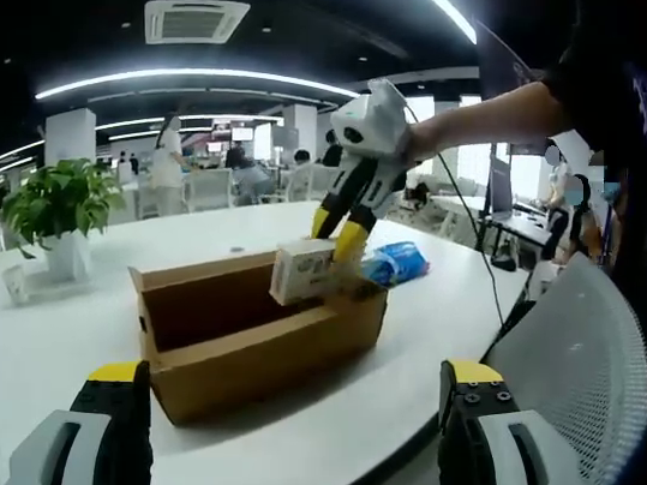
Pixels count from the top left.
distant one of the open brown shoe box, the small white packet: the open brown shoe box
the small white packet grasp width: 64 mm
